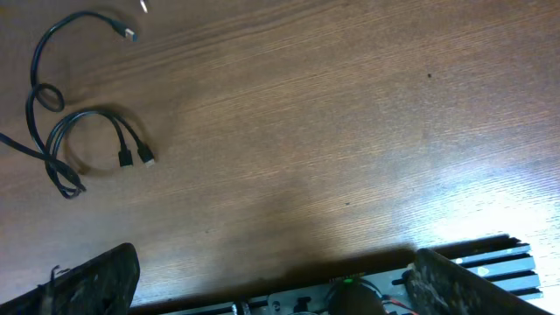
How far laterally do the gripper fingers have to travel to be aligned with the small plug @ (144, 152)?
18.7 cm to the left or so.
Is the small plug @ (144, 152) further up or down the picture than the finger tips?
The small plug @ (144, 152) is further up in the picture.
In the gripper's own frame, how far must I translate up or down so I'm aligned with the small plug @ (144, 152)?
It's 8.7 cm down.
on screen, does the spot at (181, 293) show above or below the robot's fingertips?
In the shot, the spot at (181, 293) is below the robot's fingertips.
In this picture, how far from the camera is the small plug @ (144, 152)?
Depth: 39.4 cm.
